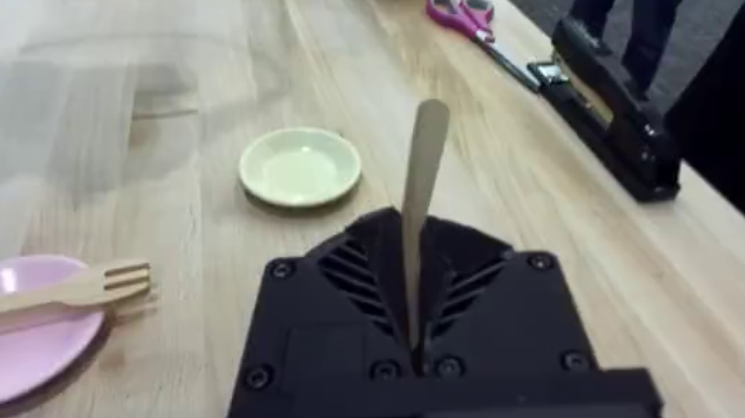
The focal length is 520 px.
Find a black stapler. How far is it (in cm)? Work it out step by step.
Location: (588, 86)
Opposite edges: (583, 139), (638, 90)
Size in the image = √((638 - 583)² + (139 - 90)²) = 74 px
Physical size ≈ 5.5 cm
Depth = focal length × physical size / size in the image = 520 × 5.5 / 74 = 38.6 cm
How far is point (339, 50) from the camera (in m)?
0.489
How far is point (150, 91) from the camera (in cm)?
40.4
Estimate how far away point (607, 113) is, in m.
0.401
